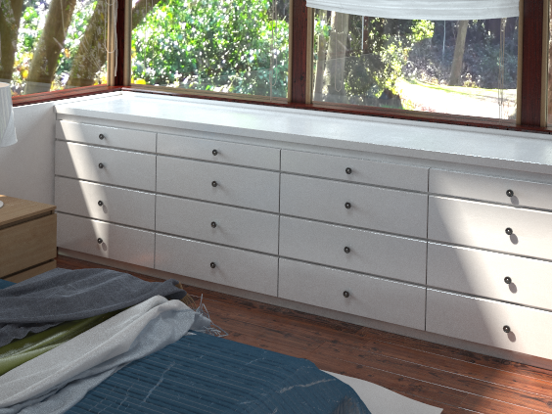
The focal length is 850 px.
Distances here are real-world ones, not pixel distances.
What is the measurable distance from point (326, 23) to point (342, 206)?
1.20 metres

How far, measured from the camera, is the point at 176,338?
3.35 metres

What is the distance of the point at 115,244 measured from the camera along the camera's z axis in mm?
4979

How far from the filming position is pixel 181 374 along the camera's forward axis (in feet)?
10.2

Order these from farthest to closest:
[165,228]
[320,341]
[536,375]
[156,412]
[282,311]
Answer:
[165,228], [282,311], [320,341], [536,375], [156,412]

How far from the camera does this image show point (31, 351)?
122 inches

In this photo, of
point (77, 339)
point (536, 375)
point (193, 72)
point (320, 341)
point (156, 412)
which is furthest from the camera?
point (193, 72)

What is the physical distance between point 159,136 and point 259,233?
2.54 feet

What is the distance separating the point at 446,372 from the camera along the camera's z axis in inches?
151

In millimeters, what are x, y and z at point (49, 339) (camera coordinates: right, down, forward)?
(-788, 441, 3203)

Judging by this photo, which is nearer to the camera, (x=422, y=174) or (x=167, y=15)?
(x=422, y=174)

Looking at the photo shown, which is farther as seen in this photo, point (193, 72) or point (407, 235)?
point (193, 72)

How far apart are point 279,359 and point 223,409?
1.29 feet

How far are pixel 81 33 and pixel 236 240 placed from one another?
177 cm

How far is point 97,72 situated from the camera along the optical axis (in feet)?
18.0

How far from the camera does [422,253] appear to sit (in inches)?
158

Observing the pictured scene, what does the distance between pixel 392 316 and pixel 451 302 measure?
0.31 meters

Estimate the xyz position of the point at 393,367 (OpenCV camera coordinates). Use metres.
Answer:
(0.50, 0.66, 3.89)

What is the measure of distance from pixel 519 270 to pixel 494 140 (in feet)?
2.20

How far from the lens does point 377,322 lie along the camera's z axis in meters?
4.26

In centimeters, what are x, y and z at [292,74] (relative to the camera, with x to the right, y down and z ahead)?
(9, -76, 499)

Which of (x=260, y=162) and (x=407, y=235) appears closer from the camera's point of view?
(x=407, y=235)

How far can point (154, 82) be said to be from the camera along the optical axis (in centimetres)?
553
